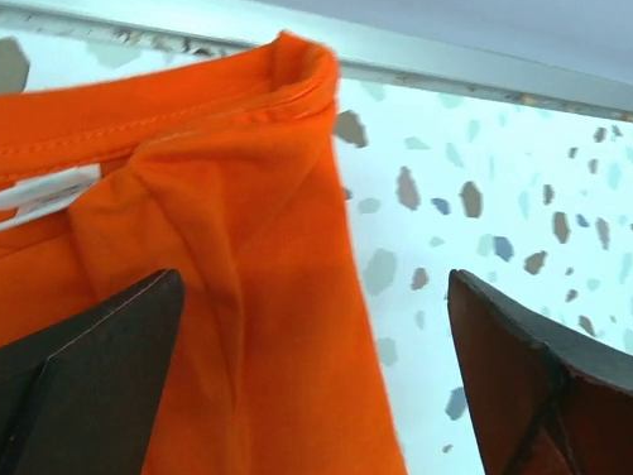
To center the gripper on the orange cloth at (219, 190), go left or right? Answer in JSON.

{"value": "left"}

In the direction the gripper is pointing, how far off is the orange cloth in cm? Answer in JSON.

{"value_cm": 2.9}

